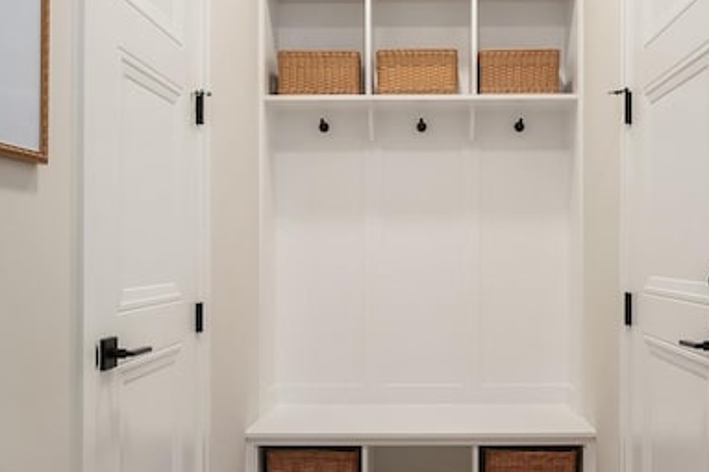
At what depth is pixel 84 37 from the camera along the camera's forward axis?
1.70m

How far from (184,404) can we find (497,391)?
62.6 inches

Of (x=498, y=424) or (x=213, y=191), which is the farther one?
(x=498, y=424)

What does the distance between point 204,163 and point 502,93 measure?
1379 millimetres

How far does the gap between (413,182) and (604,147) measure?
38.8 inches

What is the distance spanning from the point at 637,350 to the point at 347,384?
4.91 feet

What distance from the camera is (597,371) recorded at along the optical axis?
3024mm

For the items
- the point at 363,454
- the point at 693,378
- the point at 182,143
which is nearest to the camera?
the point at 693,378

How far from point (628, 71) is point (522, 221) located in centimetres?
114

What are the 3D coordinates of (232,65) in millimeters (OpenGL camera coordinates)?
(-428, 602, -2938)

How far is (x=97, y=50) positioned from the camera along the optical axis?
5.84 ft

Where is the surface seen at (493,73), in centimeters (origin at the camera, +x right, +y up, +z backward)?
(58, 68, -340)

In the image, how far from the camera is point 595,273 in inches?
120

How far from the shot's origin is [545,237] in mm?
3583

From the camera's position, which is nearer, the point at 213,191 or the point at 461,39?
the point at 213,191

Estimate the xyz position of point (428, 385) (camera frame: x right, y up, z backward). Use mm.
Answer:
(324, -648, -3615)

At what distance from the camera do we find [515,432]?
123 inches

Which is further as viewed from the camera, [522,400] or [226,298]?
[522,400]

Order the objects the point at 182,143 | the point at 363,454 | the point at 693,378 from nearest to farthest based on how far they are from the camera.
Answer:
the point at 693,378
the point at 182,143
the point at 363,454

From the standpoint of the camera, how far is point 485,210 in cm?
361

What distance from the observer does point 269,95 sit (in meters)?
3.46

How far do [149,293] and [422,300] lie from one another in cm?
170

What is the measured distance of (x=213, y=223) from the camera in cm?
268
